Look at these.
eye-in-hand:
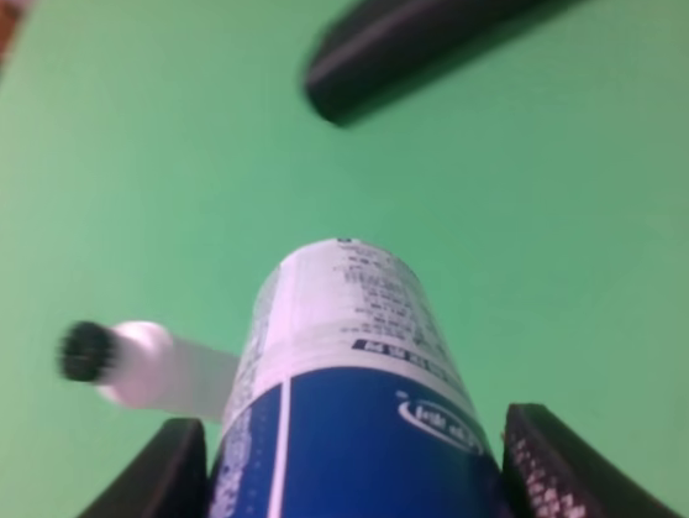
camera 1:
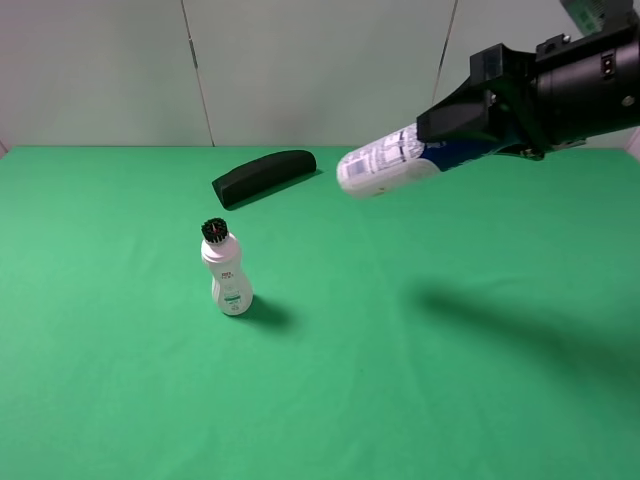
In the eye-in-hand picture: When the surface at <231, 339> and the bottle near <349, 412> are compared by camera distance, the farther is the surface at <231, 339>.
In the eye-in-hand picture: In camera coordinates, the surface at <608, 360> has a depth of 36.1cm.
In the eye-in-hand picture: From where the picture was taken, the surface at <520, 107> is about 43.7cm away.
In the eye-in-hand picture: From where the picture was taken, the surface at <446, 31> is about 44.1cm away.
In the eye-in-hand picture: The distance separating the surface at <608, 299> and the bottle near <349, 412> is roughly 30.2cm.
